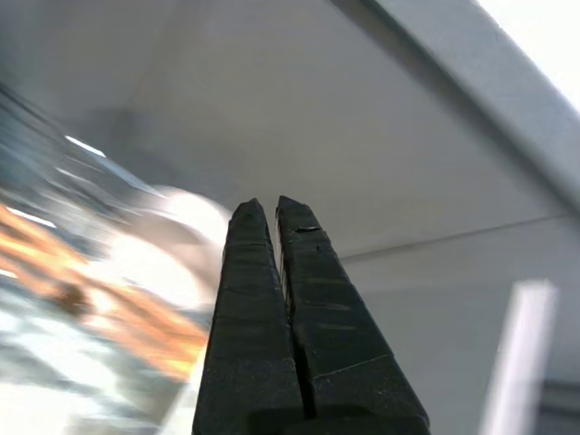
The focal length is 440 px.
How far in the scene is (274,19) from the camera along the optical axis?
0.312 metres

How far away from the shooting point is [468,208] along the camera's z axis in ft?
1.320

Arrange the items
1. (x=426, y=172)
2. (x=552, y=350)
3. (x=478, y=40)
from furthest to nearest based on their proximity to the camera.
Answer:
(x=552, y=350) > (x=426, y=172) > (x=478, y=40)

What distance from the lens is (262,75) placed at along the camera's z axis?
36.1cm

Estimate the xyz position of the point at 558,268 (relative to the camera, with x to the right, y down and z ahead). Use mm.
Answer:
(240, 46, 421)

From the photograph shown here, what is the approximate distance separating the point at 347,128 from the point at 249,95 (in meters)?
0.089

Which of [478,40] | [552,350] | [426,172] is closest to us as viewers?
[478,40]

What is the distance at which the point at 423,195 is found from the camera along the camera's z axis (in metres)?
0.411

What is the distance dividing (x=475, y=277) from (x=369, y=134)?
21.9cm

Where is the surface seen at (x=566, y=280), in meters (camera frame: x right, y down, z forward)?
(0.254, 0.059, 0.432)

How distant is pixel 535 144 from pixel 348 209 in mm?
193

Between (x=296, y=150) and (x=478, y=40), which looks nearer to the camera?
(x=478, y=40)

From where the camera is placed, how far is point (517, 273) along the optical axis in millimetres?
452

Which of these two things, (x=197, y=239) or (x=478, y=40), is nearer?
(x=478, y=40)

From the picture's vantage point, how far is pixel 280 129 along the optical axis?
0.409 m

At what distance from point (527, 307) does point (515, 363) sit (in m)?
0.041

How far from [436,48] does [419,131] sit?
75 millimetres

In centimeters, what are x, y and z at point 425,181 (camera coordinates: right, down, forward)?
(11.5, -3.0, 39.5)

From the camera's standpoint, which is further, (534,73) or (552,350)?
(552,350)

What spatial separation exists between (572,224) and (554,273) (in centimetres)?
7.8

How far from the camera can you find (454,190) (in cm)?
39.0

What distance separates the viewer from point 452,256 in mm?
472

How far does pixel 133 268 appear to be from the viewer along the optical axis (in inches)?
16.31
